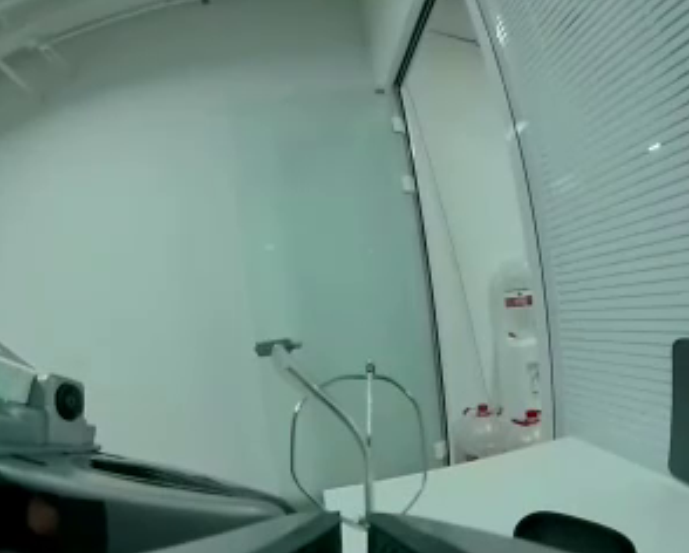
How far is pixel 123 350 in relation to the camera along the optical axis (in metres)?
1.632

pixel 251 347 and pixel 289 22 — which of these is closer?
pixel 251 347

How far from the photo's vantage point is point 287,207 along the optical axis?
1730 mm

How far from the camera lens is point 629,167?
53.1 centimetres

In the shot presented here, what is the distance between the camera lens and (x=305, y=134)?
5.878 ft

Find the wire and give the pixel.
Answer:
(362,429)

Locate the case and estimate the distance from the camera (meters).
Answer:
(575, 540), 0.313 meters

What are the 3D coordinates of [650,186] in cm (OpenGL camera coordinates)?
(51.0, 17.4, -49.0)

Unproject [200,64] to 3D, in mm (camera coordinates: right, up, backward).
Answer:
(-832, 1266, -1918)

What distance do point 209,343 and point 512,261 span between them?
1694mm

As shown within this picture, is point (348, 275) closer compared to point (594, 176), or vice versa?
point (594, 176)

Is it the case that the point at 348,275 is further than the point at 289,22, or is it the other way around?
the point at 289,22

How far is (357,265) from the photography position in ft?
5.550

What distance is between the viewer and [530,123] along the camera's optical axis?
0.807 meters

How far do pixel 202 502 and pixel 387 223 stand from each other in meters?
1.688

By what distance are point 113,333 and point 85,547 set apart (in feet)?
6.372

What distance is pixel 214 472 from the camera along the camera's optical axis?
1531 mm

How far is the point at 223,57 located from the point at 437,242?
5.371 feet

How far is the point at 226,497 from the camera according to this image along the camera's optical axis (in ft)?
0.311
